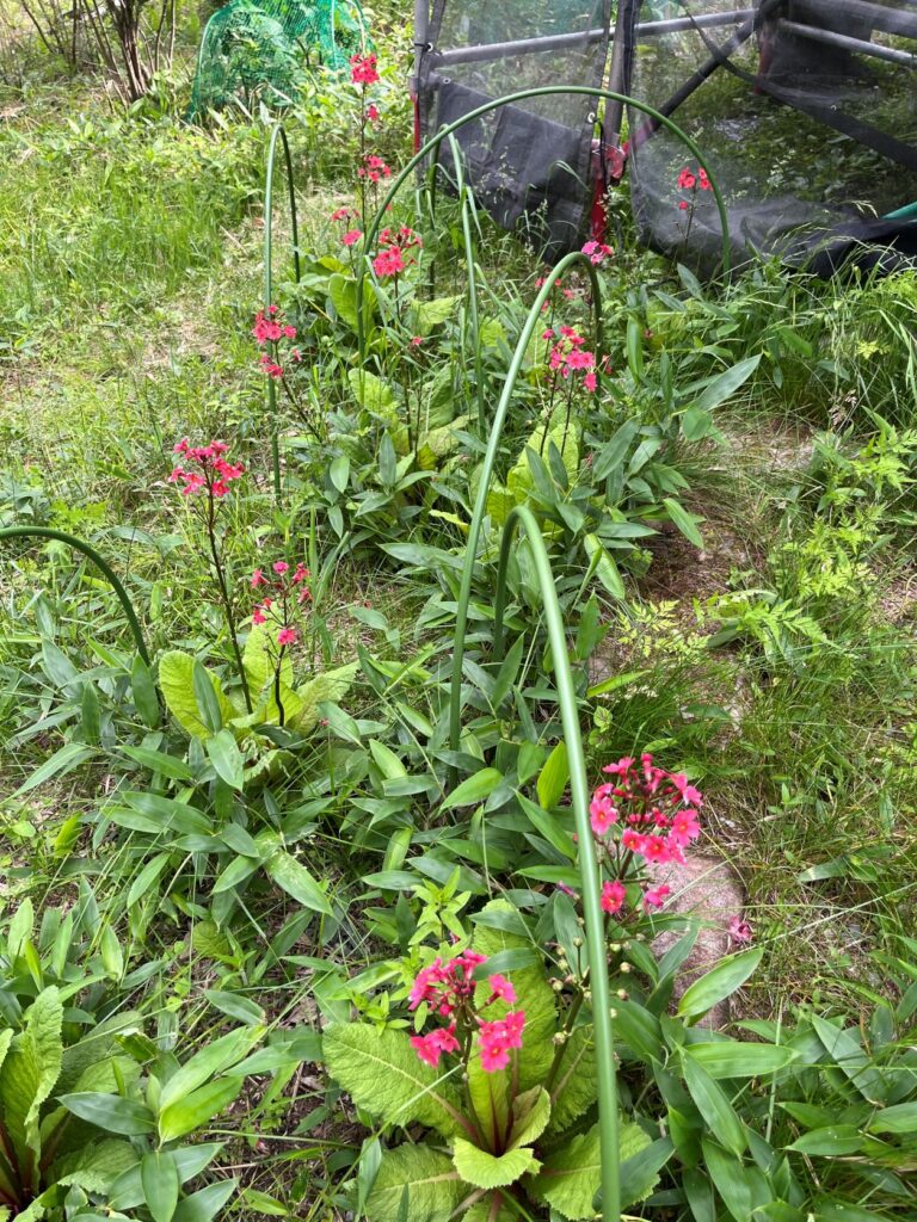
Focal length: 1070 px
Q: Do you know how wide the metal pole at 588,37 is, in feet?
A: roughly 0.1 ft
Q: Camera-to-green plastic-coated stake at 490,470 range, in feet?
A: roughly 3.7 ft
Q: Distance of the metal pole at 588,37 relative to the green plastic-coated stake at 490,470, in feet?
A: roughly 5.1 ft
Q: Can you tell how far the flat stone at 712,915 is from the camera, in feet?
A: roughly 4.0 ft
